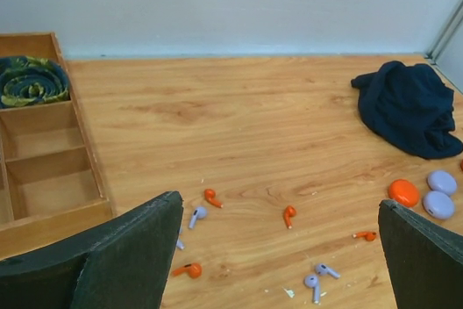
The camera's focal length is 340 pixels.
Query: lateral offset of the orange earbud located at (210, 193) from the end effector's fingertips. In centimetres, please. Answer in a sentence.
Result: Seen from the wrist camera, the orange earbud located at (210, 193) is offset from the fingertips by 9.6cm to the left.
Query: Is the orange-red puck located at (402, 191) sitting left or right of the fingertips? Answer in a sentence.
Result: Measured against the claw, the orange-red puck located at (402, 191) lies right.
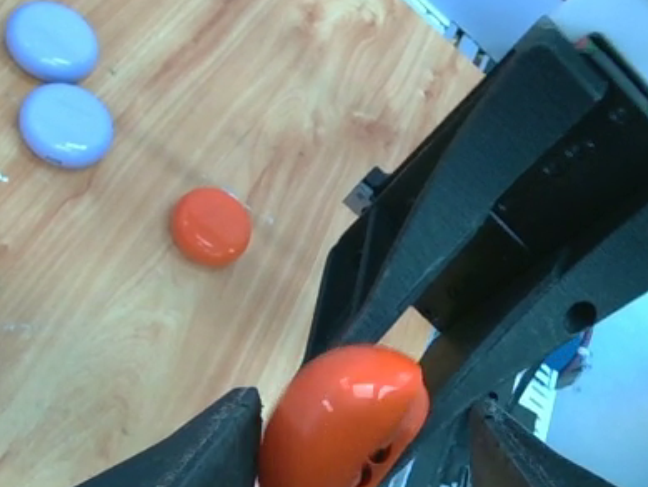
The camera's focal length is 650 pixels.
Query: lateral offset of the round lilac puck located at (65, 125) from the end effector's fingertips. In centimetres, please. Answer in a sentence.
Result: Seen from the wrist camera, the round lilac puck located at (65, 125) is offset from the fingertips by 17.1cm to the left.
